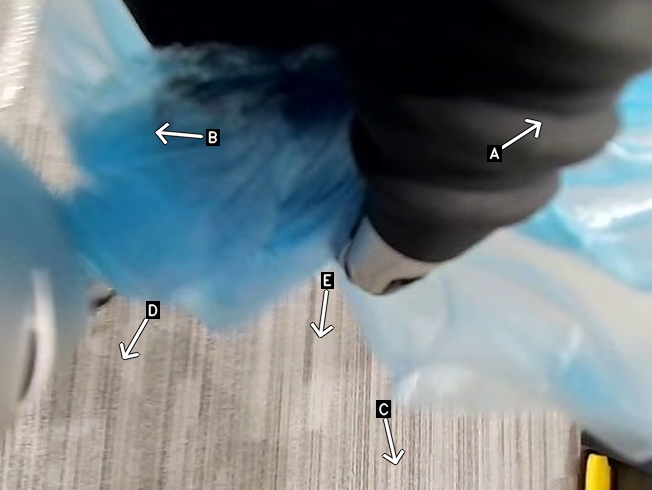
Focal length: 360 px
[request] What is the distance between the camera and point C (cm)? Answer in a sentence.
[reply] Point C has a depth from the camera of 69.5 centimeters.
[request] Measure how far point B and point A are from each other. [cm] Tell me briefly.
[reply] Point B and point A are 9.0 centimeters apart.
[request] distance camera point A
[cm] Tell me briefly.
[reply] The camera depth at point A is 5.0 centimeters.
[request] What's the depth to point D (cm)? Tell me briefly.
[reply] The camera depth at point D is 49.7 centimeters.
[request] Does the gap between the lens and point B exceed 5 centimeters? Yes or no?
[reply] Yes.
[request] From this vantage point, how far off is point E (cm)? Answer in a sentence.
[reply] The camera sees point E at a depth of 64.4 centimeters.
